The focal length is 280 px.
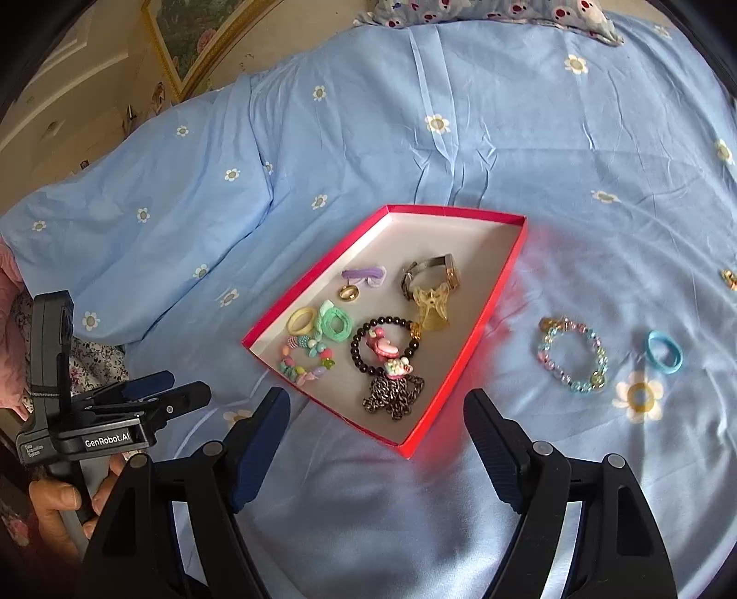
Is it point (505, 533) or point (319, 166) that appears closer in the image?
point (505, 533)

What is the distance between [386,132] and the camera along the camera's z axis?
1.619 feet

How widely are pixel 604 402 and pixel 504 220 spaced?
240 millimetres

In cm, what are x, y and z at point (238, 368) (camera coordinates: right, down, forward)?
(-15.5, 6.0, 29.4)

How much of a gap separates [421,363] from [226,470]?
17.9 centimetres

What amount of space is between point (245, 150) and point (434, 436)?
0.908 metres

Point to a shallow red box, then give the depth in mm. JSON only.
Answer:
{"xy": [470, 338], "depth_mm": 195}

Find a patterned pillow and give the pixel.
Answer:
(484, 11)

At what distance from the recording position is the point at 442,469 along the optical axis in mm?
151

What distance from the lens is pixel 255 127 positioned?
0.693m

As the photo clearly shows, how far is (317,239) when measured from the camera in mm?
496

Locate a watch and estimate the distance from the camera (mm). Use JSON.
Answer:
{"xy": [430, 273], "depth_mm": 301}

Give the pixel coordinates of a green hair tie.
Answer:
(338, 325)

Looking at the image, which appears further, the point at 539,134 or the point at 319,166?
the point at 319,166

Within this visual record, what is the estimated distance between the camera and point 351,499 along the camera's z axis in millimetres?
153

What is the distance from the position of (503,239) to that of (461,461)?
9.96 inches

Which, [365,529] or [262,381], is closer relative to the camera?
[365,529]

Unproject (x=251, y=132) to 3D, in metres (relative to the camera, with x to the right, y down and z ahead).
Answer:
(-0.388, -0.581, 0.698)

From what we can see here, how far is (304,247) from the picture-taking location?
495 mm

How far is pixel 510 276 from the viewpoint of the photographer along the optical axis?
26.3 cm

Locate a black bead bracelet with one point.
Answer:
(363, 357)

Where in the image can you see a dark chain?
[392, 396]

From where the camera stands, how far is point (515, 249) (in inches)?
9.93
